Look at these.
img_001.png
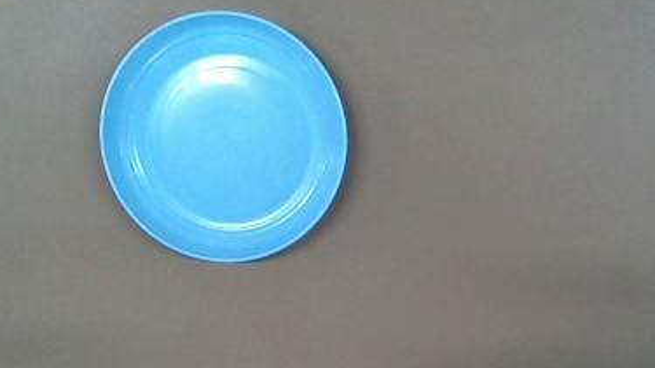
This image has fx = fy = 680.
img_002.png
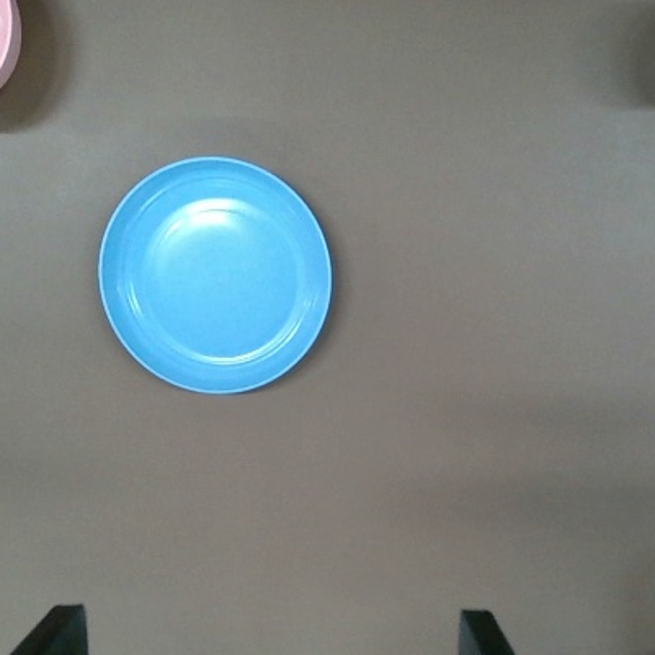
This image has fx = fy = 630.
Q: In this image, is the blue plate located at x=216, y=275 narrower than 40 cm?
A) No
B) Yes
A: B)
